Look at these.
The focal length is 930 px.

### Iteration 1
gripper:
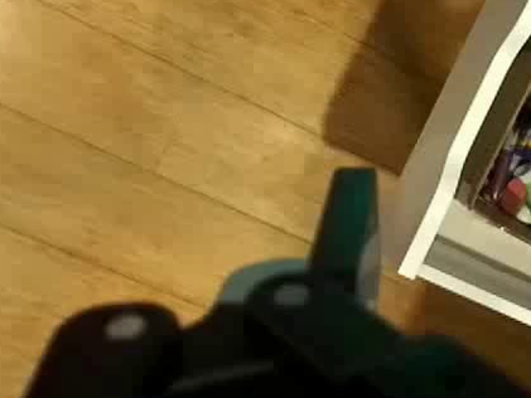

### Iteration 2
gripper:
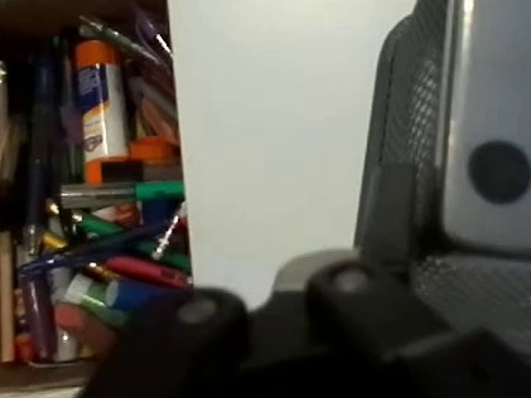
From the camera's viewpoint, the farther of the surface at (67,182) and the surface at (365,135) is the surface at (67,182).
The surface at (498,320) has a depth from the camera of 0.2 m.
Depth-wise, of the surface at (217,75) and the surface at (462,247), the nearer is the surface at (462,247).

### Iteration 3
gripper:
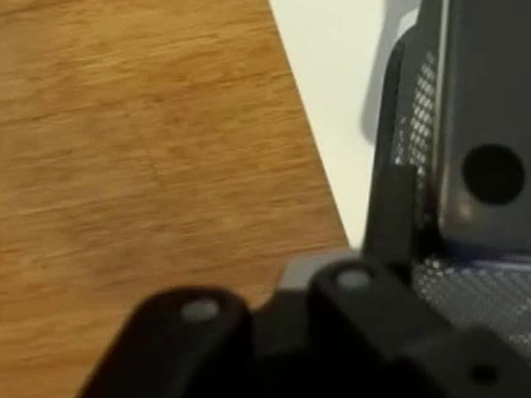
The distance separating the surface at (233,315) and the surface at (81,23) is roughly 1.1 m.
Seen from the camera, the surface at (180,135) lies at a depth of 1.3 m.
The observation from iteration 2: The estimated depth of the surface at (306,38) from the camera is 0.3 m.

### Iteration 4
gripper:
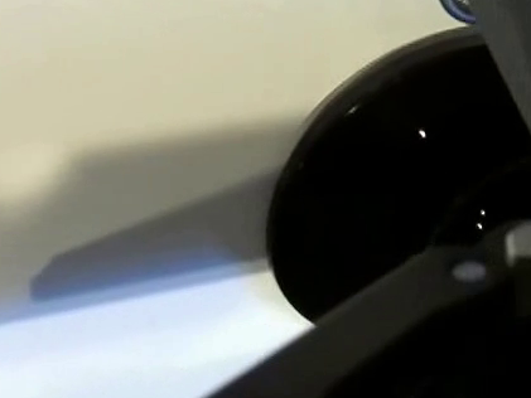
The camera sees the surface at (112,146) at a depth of 0.4 m.
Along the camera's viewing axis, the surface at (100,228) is 0.4 m out.
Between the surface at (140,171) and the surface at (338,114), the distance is 0.1 m.
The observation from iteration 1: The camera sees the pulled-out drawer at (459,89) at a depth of 0.9 m.
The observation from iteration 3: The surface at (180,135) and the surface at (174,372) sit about 1.2 m from each other.
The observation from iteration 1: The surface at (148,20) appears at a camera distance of 1.3 m.
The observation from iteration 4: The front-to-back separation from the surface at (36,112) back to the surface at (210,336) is 0.1 m.
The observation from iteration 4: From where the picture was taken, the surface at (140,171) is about 0.4 m away.
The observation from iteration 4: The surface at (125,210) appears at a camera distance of 0.4 m.
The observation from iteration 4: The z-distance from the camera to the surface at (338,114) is 0.4 m.
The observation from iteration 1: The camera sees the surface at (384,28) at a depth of 1.3 m.
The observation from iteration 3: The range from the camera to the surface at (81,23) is 1.2 m.
